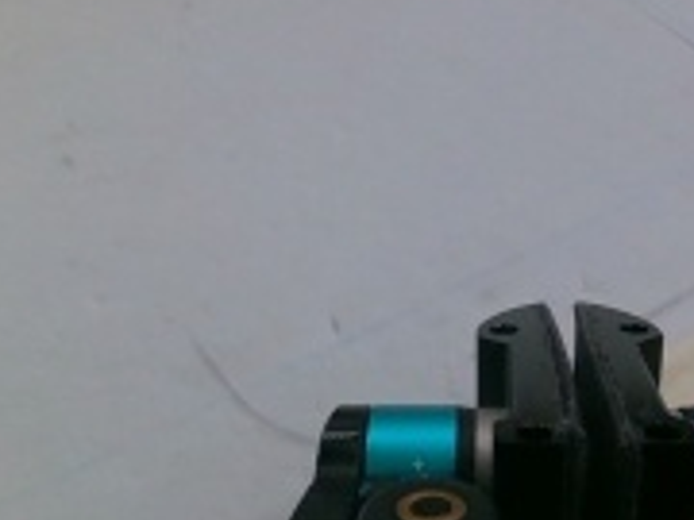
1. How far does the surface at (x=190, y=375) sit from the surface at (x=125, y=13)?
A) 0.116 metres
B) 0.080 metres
A
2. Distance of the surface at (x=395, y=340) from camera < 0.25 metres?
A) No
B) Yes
B
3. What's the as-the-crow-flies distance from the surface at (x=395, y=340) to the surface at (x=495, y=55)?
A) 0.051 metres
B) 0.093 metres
B
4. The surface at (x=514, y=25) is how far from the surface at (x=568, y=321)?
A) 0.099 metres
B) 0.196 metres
A
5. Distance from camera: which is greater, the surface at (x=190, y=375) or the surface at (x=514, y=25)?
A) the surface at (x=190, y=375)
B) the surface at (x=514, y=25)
B
